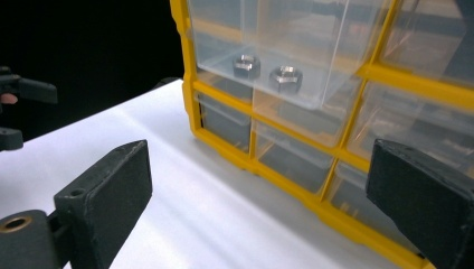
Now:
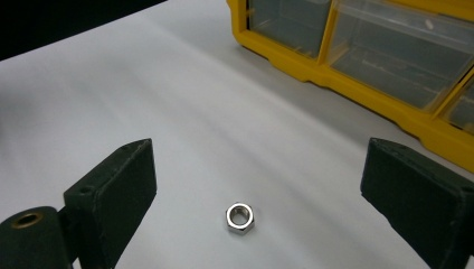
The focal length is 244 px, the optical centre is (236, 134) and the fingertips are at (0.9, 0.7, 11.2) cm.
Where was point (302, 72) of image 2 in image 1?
[240, 163]
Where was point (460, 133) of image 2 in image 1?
[337, 211]
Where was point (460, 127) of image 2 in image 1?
[337, 207]
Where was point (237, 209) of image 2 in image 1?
out of view
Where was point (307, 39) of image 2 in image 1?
[242, 139]
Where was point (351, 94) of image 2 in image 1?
[272, 181]
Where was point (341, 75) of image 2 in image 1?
[265, 167]
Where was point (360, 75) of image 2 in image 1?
[277, 168]
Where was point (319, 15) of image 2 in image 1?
[245, 130]
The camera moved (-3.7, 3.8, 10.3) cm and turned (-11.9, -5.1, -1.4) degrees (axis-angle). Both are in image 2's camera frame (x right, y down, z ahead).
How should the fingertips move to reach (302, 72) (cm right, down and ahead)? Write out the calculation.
In image 1: (240, 163)
Lens distortion: small
Corrected for the turn = (240, 163) rotated by (11.9, 5.1, 1.4) degrees = (262, 112)
Disparity in x = 262 - 302 = -40 px
Pixels from centre = 262 - 236 = 26 px
Depth = (focal length · move right - pixels from centre · move ahead) / disparity = (244 · (-3.7) - 26 · 10.3) / (-40) = (-902.8 - 267.8) / (-40) = -1170.6 / (-40) = 29.3 cm
Right of the camera = (x - centre x) · depth / focal length = (302 - 236) · 29.3 / 244 = 7.9 cm
Down from the camera = (y - centre y) · depth / focal length = (72 - 134) · 29.3 / 244 = -7.4 cm
Offset = (right, down, depth) - fingertips = (7.9, -7.4, 29.3) - (0.9, 0.7, 11.2) = (7.0, -8.1, 18.1) cm
Between the fingers? no
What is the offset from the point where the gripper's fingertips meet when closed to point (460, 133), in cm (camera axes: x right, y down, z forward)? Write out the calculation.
In image 1: (337, 211)
Lens distortion: small
Corrected for the turn = (337, 211) rotated by (11.9, 5.1, 1.4) degrees = (357, 163)
Disparity in x = 357 - 460 = -103 px
Pixels from centre = 357 - 236 = 121 px
Depth = (focal length · move right - pixels from centre · move ahead) / disparity = (244 · (-3.7) - 121 · 10.3) / (-103) = (-902.8 - 1246.3) / (-103) = -2149.1 / (-103) = 20.9 cm
Right of the camera ≈ 19.4 cm
Down from the camera ≈ 0.0 cm
Offset = (right, down, depth) - fingertips = (19.4, 0.0, 20.9) - (0.9, 0.7, 11.2) = (18.5, -0.7, 9.7) cm
Between the fingers? no
